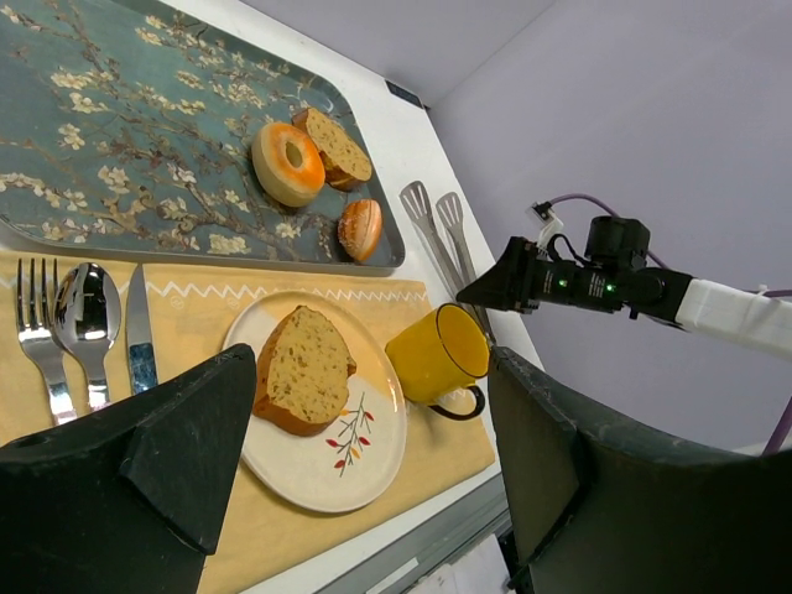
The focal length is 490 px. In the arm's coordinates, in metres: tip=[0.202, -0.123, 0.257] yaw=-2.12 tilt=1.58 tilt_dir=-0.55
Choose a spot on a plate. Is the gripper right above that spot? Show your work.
Plate: pixel (340, 464)
Going straight down, the gripper lands at: (88, 515)
Offset right in the image ≈ 0.180 m
Offset up in the image ≈ 0.078 m
Image right, in the arm's axes = (cos(yaw), sin(yaw)) = (cos(-2.12), sin(-2.12)) = (-0.522, -0.853)
Image up, in the arm's axes = (-sin(yaw), cos(yaw)) = (0.853, -0.522)
Move = offset right * image right + offset up * image up = 0.180 * (-0.522, -0.853) + 0.078 * (0.853, -0.522) = (-0.027, -0.194) m
Target = tip + move = (0.202, -0.123) + (-0.027, -0.194) = (0.175, -0.317) m
Distance to move = sqrt((-0.027)^2 + (-0.194)^2) = 0.196 m
Lined up (within 0.02 m)? 0.196 >= 0.02, so no
